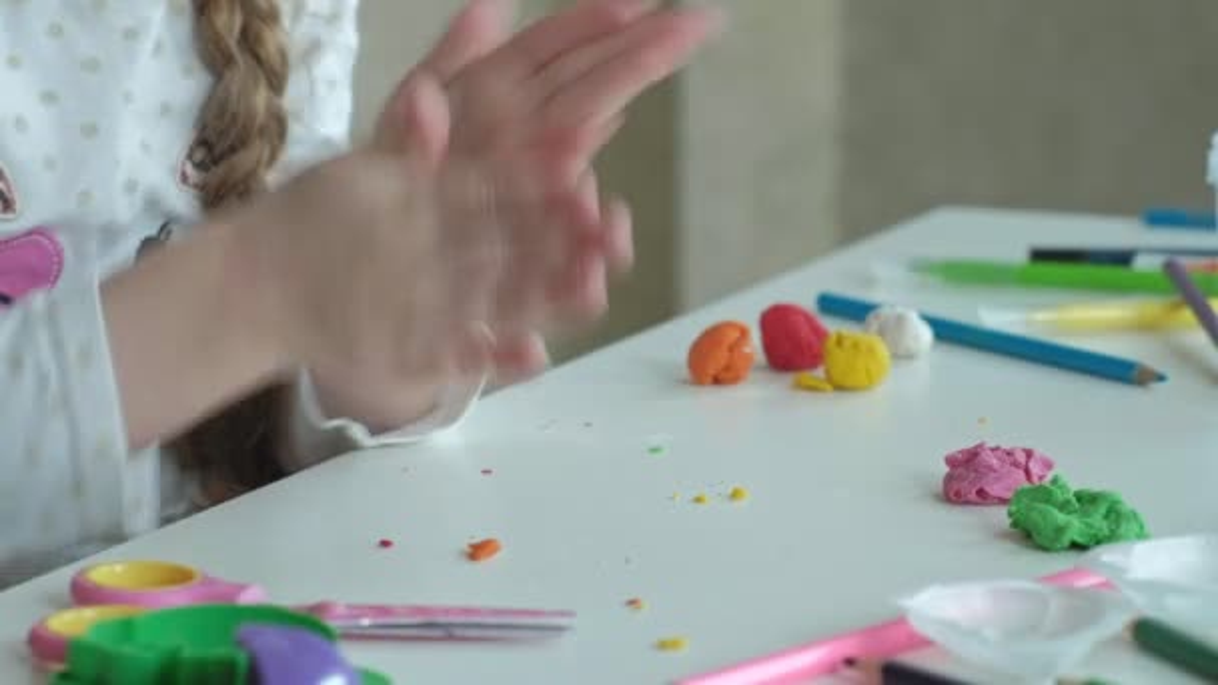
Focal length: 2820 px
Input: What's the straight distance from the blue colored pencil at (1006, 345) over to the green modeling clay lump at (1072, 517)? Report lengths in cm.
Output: 26.0 centimetres
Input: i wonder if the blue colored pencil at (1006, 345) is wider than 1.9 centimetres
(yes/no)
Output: no
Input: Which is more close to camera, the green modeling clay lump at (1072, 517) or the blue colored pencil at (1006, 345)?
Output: the green modeling clay lump
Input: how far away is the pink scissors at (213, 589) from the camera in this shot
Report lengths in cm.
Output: 74.7 centimetres
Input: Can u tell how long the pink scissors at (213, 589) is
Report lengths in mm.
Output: 138 millimetres
